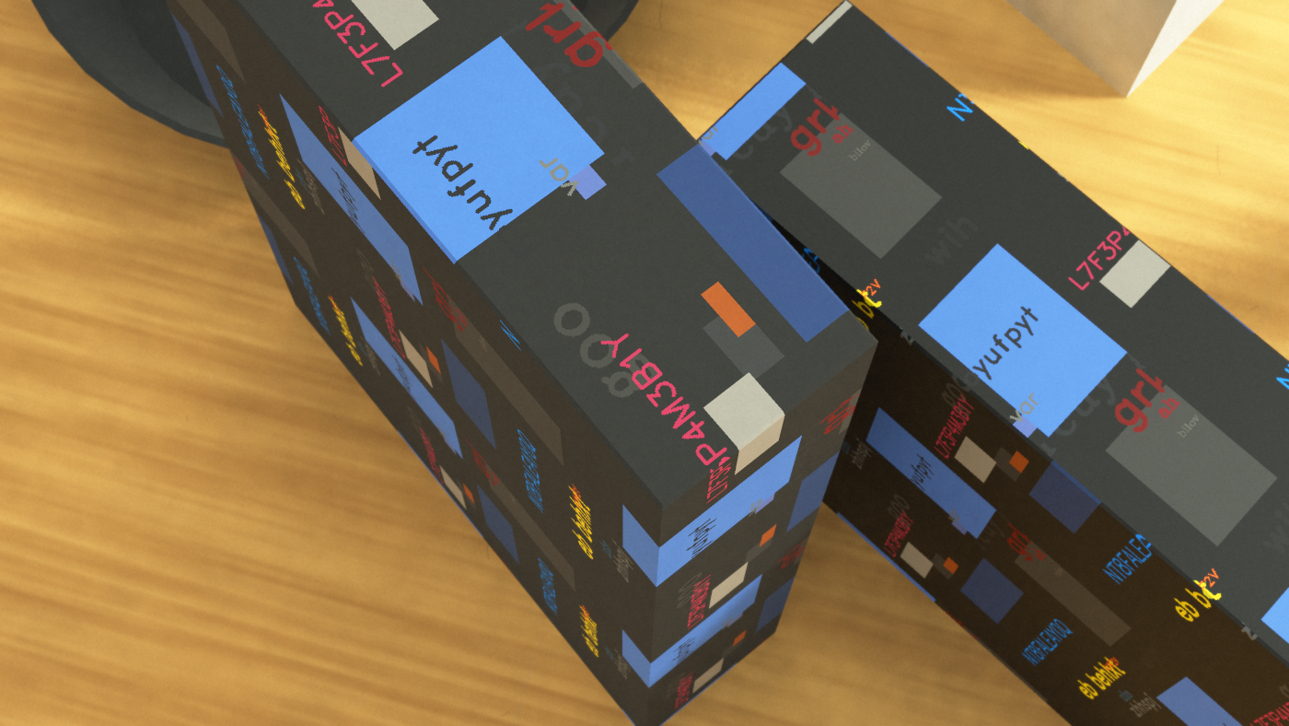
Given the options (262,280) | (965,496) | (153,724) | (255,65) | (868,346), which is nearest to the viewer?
(868,346)

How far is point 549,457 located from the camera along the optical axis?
0.441 metres

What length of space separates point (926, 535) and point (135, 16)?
0.346 meters

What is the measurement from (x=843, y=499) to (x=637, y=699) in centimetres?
10.3

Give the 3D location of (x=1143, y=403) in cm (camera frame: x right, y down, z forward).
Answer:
(12.6, 1.0, 49.1)

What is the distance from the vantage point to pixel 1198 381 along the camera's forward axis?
19.43 inches

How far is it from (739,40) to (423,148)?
0.339 meters

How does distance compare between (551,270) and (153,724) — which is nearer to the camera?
(551,270)

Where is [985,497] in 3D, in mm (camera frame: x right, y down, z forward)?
(94, 37, 538)

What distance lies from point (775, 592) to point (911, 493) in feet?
0.171

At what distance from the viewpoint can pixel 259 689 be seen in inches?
24.99

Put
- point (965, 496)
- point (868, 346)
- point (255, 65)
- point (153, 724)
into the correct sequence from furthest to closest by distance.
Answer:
point (153, 724)
point (965, 496)
point (255, 65)
point (868, 346)

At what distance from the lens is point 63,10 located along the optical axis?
67.7 centimetres

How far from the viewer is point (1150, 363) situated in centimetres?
49.5

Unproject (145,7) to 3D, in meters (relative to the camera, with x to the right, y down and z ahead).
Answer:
(-0.183, -0.130, 0.715)

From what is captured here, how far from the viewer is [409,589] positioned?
647mm

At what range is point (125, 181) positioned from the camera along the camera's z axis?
696 mm

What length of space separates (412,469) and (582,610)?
0.406 ft

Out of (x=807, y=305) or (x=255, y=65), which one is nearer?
(x=807, y=305)

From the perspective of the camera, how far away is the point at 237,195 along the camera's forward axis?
0.694m

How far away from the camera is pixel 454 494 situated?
64.1 cm

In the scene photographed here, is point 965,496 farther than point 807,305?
Yes

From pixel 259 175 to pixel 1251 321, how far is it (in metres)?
0.350
